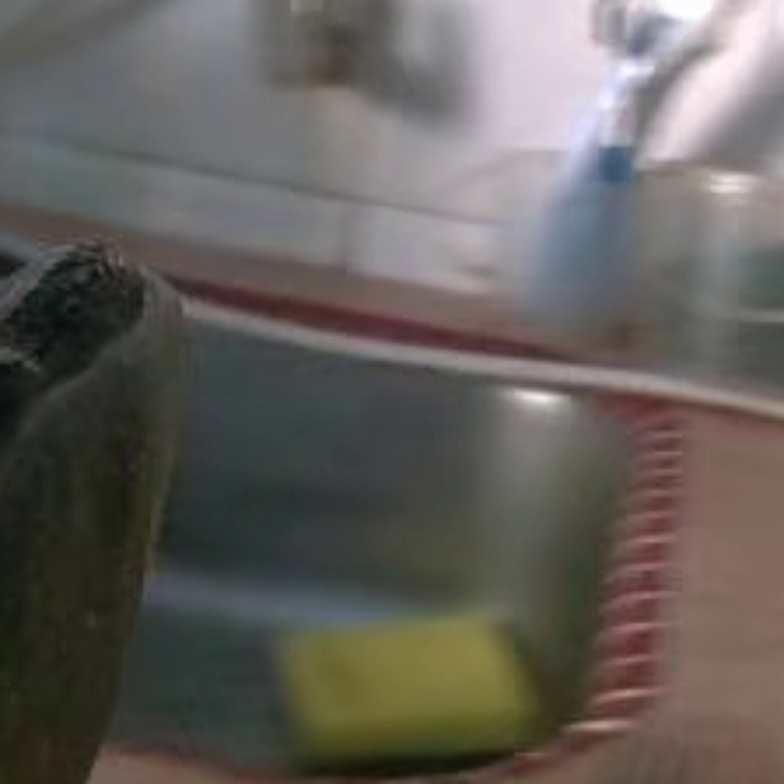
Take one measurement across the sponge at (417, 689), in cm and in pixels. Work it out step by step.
Actual size ≈ 10.5 cm
Edges: (283, 699), (531, 681)
Size in pixels = √((531 - 283)² + (699 - 681)²) = 249 px
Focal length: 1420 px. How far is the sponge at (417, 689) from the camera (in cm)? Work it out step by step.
Depth = focal length · actual size / size in pixels = 1420 · 10.5 / 249 = 59.9 cm
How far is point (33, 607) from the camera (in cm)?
7.1
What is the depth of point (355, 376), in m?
0.631
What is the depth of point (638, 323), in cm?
61.1
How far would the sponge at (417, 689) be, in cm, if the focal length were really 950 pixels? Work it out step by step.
Depth = focal length · actual size / size in pixels = 950 · 10.5 / 249 = 40.1 cm
